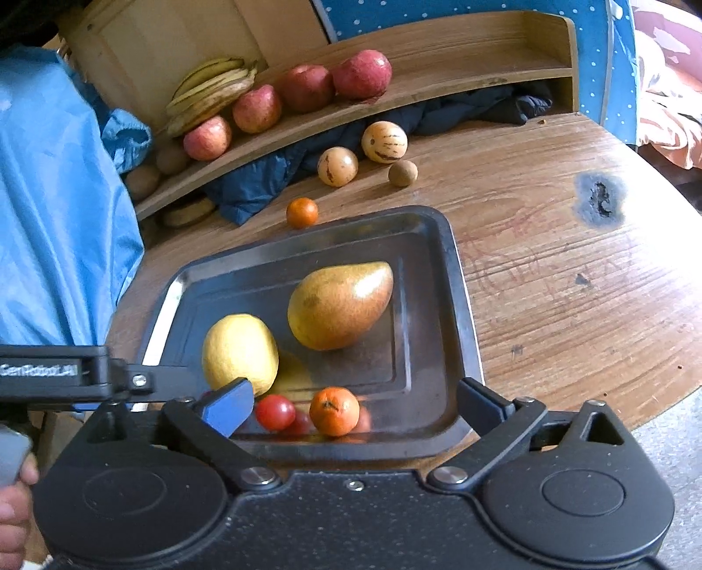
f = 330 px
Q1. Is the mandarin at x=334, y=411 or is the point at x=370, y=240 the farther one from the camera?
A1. the point at x=370, y=240

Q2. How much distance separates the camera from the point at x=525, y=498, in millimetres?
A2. roughly 45mm

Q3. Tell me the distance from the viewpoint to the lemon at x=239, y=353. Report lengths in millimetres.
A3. roughly 198mm

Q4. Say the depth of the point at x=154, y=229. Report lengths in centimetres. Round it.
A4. roughly 45cm

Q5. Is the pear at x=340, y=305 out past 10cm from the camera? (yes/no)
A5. yes

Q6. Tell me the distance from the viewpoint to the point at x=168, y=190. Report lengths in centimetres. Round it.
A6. roughly 38cm

